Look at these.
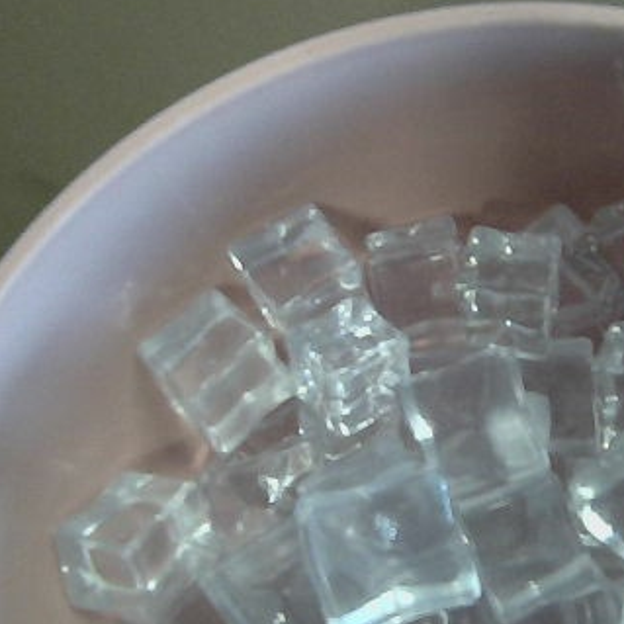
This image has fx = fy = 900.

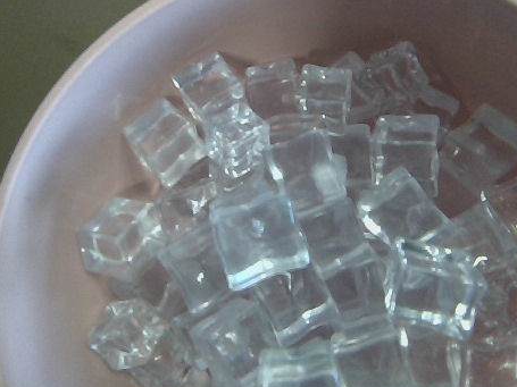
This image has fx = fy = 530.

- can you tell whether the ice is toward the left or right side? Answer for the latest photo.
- left
